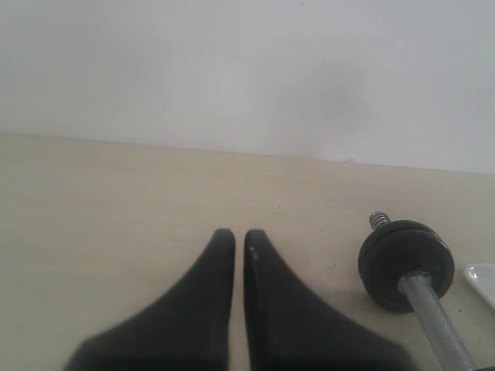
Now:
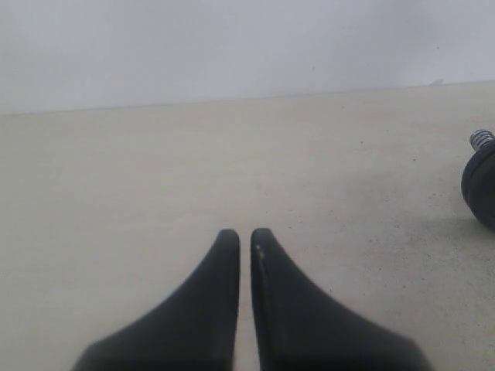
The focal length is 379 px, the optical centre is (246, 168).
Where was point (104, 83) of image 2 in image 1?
[25, 118]
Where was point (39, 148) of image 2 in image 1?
out of view
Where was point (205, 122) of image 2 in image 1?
[129, 172]
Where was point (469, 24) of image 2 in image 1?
[375, 116]
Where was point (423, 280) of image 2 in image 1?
hidden
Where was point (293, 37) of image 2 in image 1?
[225, 104]
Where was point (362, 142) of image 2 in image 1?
[278, 209]
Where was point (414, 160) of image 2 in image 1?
[321, 231]
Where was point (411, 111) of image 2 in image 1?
[323, 184]
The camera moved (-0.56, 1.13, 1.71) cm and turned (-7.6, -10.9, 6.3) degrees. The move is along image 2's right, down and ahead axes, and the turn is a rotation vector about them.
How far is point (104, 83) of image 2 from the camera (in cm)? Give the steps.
Match in image 1: (25, 118)
Lens distortion: small
Without the rotation = (25, 118) rotated by (7.6, 10.9, -6.3) degrees = (103, 92)
Parallax in y = 92 - 83 = 9 px, too small to triangulate
Depth ≈ 61.2 cm
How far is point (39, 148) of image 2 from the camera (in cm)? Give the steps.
Match in image 1: out of view, so can't triangulate
Depth ≈ 53.3 cm
